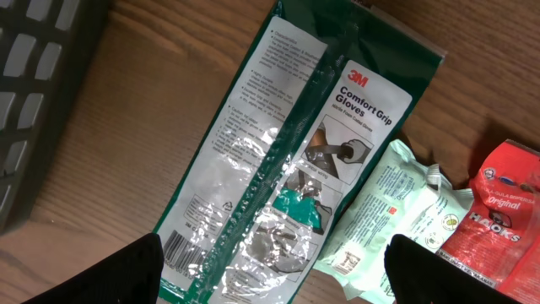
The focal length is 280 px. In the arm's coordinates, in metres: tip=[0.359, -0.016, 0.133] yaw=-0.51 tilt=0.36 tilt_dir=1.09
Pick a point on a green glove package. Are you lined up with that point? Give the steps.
Green glove package: at (332, 78)
Going straight down, the gripper lands at: (272, 178)
Offset right in the picture ≈ 0.045 m
Offset up in the picture ≈ 0.079 m
Picture right, in the arm's axes = (cos(yaw), sin(yaw)) = (cos(-0.51), sin(-0.51)) = (0.873, -0.488)
Picture up, in the arm's axes = (-sin(yaw), cos(yaw)) = (0.488, 0.873)
Move = offset right * picture right + offset up * picture up = 0.045 * (0.873, -0.488) + 0.079 * (0.488, 0.873) = (0.078, 0.047) m
New position = tip + move = (0.359, -0.016) + (0.078, 0.047) = (0.437, 0.031) m
Length of the move = sqrt(0.078^2 + 0.047^2) = 0.091 m
Lined up (within 0.02 m)? 0.091 >= 0.02, so no
